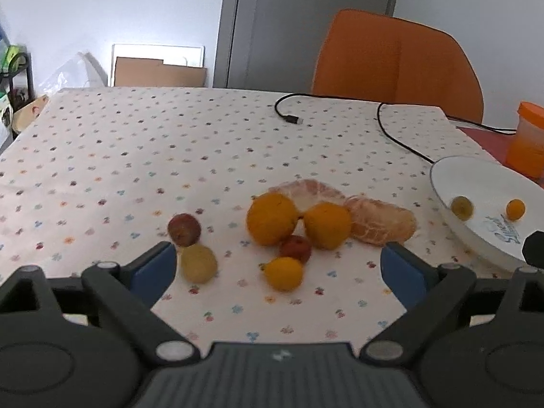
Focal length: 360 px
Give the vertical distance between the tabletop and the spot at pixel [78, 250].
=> 0.0 inches.
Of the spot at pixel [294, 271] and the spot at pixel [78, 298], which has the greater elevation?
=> The spot at pixel [78, 298].
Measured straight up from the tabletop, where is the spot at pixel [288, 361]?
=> 5.5 inches.
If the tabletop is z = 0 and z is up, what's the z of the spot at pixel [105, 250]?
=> 0.0 inches.
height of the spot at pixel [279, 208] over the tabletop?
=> 1.3 inches.
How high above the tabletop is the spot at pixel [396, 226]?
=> 0.9 inches.
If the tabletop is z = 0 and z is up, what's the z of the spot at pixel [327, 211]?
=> 1.1 inches.
